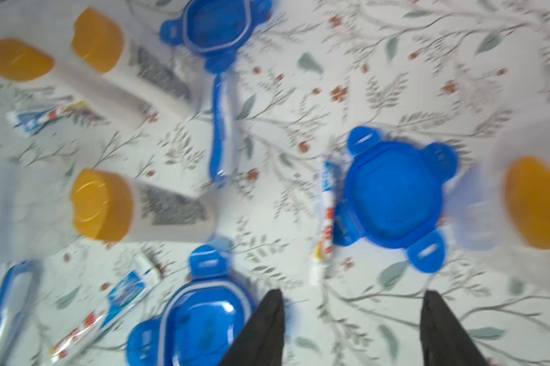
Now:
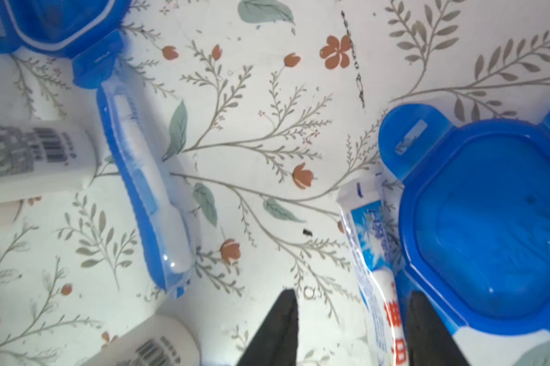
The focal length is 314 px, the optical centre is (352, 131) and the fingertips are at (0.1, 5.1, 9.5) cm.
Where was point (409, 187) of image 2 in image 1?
[353, 163]
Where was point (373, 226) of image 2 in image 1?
[332, 173]
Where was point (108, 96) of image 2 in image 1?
[221, 79]
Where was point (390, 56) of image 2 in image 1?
[363, 103]
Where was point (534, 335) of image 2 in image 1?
[396, 251]
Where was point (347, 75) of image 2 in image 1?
[340, 106]
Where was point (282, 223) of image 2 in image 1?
[285, 168]
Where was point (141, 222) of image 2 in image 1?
[215, 143]
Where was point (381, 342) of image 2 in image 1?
[318, 232]
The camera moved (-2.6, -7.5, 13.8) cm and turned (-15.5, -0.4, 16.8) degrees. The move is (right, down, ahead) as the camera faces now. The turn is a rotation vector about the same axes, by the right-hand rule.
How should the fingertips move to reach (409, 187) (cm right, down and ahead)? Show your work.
In image 1: (353, 163)
Lens distortion: small
With the camera's turn undone = (353, 163) rotated by (15.5, 0.4, -16.8) degrees = (352, 77)
Disparity in y = 77 - 187 = -110 px
Pixels from centre = 77 - 131 = -54 px
Depth = (focal length · move down - pixels from centre · move ahead) / disparity = (314 · (-7.5) - (-54) · 13.8) / (-110) = (-2355 - (-745.2)) / (-110) = -1609.8 / (-110) = 14.6 cm
Right of the camera ≈ 2.7 cm
Down from the camera ≈ 2.4 cm
From the fingertips = (right, down, depth) - fingertips = (2.7, 2.4, 14.6) - (0.1, 5.1, 9.5) = (2.6, -2.7, 5.1) cm
Between the fingers? no
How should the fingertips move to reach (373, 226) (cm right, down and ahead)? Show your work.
In image 1: (332, 173)
Lens distortion: small
With the camera's turn undone = (332, 173) rotated by (15.5, 0.4, -16.8) degrees = (335, 92)
Disparity in y = 92 - 226 = -134 px
Pixels from centre = 92 - 131 = -39 px
Depth = (focal length · move down - pixels from centre · move ahead) / disparity = (314 · (-7.5) - (-39) · 13.8) / (-134) = (-2355 - (-538.2)) / (-134) = -1816.8 / (-134) = 13.6 cm
Right of the camera ≈ 0.9 cm
Down from the camera ≈ 3.8 cm
From the fingertips = (right, down, depth) - fingertips = (0.9, 3.8, 13.6) - (0.1, 5.1, 9.5) = (0.8, -1.3, 4.1) cm
Between the fingers? no
